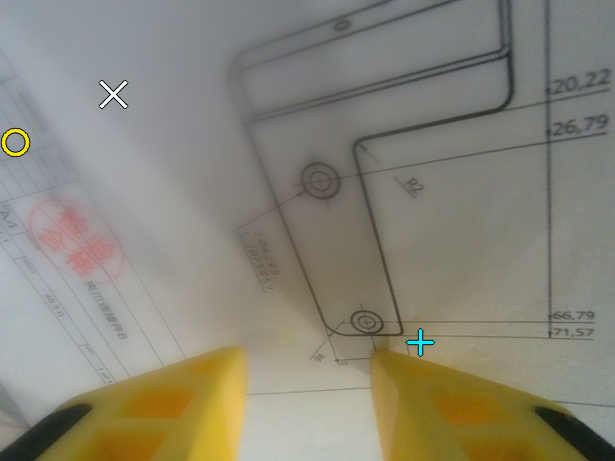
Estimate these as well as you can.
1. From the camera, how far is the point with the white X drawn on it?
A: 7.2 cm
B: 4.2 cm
A
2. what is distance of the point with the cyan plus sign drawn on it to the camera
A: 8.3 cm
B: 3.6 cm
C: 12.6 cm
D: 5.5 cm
A
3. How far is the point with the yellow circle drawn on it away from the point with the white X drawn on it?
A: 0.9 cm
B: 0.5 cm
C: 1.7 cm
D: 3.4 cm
D
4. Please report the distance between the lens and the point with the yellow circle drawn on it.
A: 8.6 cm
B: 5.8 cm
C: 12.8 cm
A
